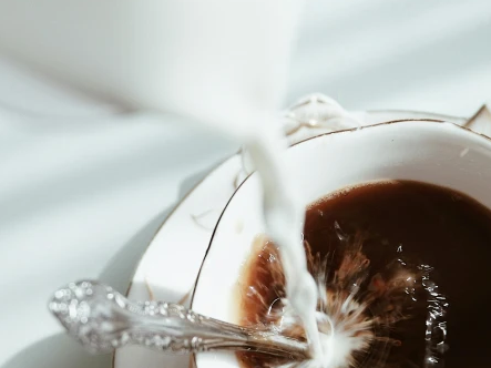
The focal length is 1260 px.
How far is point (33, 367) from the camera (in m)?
0.42
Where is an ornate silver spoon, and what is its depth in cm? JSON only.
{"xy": [156, 324], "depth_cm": 32.7}
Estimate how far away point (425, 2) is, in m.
0.45
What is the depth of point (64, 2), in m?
0.32
